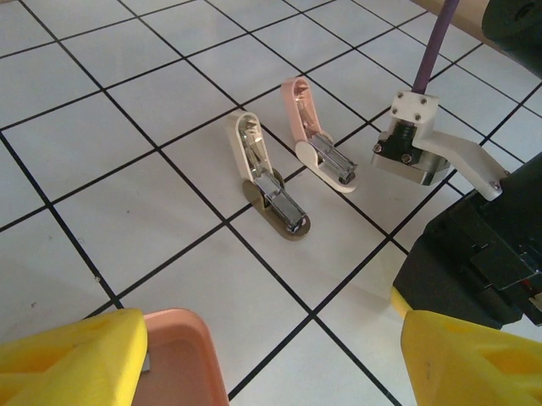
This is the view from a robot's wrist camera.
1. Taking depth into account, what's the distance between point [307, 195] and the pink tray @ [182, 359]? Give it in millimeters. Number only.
167
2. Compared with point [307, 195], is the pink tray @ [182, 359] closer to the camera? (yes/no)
yes
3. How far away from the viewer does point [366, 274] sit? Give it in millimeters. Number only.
268
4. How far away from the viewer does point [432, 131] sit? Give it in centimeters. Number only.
19.6
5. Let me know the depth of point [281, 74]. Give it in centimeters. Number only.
39.2
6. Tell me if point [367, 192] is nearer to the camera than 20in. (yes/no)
yes
